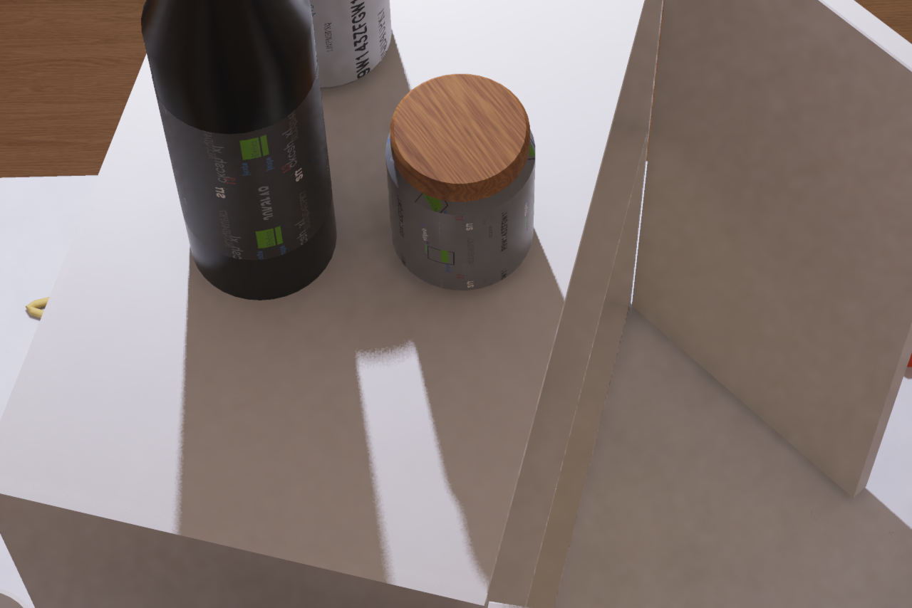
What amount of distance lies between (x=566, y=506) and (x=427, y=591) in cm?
54.4

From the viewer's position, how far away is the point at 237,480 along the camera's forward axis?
1083mm

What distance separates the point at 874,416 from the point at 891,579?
0.471 feet

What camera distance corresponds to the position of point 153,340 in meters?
1.122

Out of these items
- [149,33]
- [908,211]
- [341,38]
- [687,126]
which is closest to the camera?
[149,33]

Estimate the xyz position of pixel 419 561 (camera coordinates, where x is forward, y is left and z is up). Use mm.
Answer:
(1060, 17, -123)

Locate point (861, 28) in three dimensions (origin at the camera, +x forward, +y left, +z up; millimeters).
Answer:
(1213, -221, 151)

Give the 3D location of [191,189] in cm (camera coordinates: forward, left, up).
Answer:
(106.0, 12.6, 5.5)

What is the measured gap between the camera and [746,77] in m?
1.335

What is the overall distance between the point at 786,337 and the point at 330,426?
1.660 feet

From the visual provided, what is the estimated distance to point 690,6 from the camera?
1.332 metres

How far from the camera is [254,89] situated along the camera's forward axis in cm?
97.7

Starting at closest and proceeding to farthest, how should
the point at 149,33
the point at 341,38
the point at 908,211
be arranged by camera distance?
the point at 149,33
the point at 341,38
the point at 908,211

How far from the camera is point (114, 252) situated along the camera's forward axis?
1.148 meters

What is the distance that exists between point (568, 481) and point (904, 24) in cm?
150.1

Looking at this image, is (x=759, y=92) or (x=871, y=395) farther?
(x=871, y=395)

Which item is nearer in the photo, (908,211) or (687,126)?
(908,211)

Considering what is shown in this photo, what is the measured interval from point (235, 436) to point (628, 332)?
0.620 m

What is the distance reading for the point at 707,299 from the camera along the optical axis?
1568 millimetres

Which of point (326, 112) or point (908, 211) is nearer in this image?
point (326, 112)

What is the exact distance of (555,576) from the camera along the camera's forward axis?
5.122 ft

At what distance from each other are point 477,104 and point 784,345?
0.513 metres

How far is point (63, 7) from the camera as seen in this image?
9.692ft
